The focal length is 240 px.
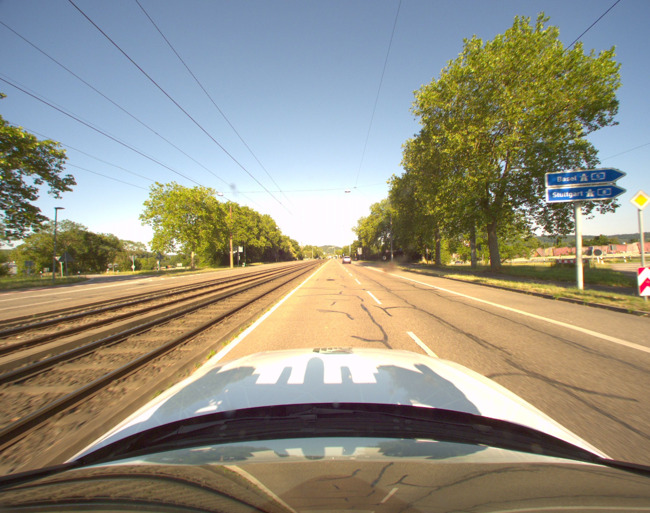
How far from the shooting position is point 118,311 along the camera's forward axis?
838 centimetres

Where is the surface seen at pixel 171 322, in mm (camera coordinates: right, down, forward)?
(-4267, 1800, 6563)

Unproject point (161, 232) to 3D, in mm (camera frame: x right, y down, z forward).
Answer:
(-24103, -3196, 34932)

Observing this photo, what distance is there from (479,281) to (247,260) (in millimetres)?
70642

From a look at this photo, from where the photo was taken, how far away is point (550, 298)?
331 inches

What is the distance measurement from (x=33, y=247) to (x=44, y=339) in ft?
293

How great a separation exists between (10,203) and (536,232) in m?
39.1

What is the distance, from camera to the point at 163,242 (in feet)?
126

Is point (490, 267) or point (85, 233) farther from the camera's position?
point (85, 233)

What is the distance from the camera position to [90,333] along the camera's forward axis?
17.0 feet

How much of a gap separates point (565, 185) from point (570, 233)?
12370 mm

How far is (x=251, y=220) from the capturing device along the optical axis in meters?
66.3

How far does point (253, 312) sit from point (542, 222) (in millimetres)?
21778

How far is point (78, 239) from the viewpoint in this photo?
7335 cm

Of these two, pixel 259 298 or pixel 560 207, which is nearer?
pixel 259 298

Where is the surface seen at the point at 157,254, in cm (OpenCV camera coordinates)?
(-2408, -14, 3403)

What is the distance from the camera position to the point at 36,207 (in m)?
19.2

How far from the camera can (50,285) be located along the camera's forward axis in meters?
19.5

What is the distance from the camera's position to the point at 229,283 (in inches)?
672

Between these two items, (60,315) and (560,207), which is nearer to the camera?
(60,315)

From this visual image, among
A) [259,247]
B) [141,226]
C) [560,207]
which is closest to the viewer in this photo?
[560,207]

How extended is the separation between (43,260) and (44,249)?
3.59 m

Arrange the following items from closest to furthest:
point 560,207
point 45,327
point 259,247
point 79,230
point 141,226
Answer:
point 45,327, point 560,207, point 141,226, point 259,247, point 79,230
